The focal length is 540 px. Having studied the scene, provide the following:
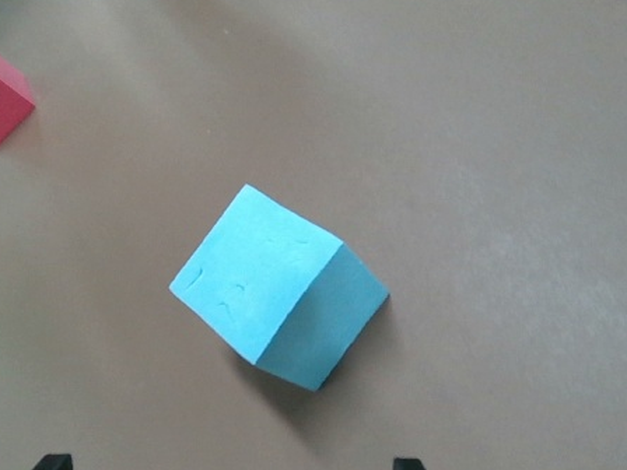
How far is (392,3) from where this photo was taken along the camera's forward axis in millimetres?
340

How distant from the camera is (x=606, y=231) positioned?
0.754 feet

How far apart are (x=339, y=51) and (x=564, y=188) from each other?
6.44 inches

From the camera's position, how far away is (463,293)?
0.244 metres

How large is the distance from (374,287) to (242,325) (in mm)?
65

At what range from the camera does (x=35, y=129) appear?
18.40 inches

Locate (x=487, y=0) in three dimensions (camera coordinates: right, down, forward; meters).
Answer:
(0.094, -0.127, 0.309)

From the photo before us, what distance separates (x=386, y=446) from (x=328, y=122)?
0.183m

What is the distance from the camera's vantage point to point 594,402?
20.5 cm

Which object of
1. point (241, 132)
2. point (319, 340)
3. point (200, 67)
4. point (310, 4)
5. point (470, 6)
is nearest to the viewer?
point (319, 340)

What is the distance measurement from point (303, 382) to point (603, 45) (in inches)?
8.24

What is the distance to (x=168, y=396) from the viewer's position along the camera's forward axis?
0.288m

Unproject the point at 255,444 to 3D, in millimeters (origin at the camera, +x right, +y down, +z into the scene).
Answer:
(-28, 101, 254)

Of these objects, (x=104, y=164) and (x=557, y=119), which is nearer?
(x=557, y=119)

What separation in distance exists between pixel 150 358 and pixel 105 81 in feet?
0.844

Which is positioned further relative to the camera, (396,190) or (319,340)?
(396,190)

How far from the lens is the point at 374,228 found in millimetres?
278

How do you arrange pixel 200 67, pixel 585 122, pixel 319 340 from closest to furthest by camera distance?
pixel 319 340
pixel 585 122
pixel 200 67

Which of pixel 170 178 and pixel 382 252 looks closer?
pixel 382 252

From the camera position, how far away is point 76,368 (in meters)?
0.326

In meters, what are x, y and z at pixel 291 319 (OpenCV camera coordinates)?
(-0.009, 0.033, 0.211)

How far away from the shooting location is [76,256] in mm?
371

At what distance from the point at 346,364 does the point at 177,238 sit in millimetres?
143
